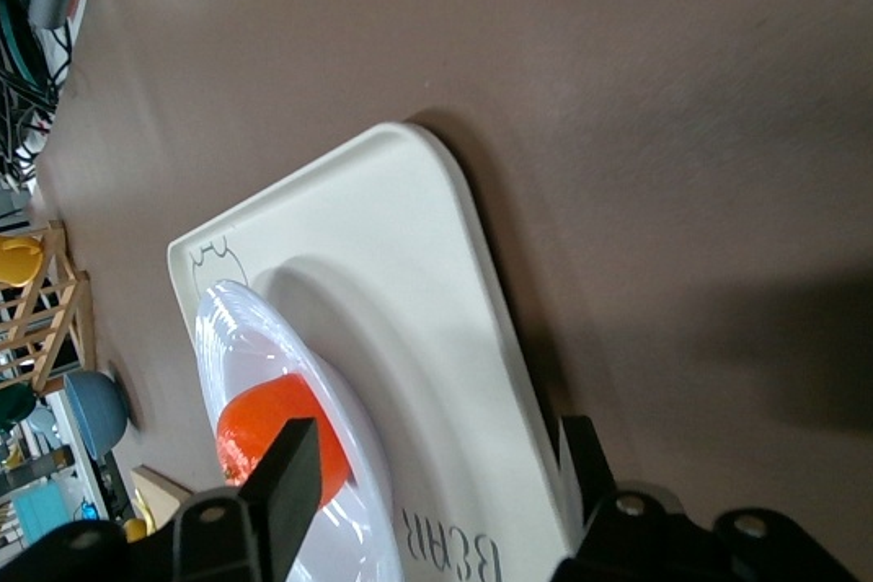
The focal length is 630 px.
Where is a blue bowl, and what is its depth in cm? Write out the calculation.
Location: (93, 395)
Opposite edges: (86, 372), (113, 446)
Size in the image = √((113 - 86)² + (446 - 372)²) = 79 px
Real size ≈ 11.4 cm
Depth = focal length · real size / size in the image = 630 · 11.4 / 79 = 90.9 cm
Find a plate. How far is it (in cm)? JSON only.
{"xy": [348, 559], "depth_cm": 36.8}
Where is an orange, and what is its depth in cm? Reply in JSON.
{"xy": [253, 419], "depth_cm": 31.7}
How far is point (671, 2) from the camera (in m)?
0.16
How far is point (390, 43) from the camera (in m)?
0.24
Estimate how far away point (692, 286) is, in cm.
17.1
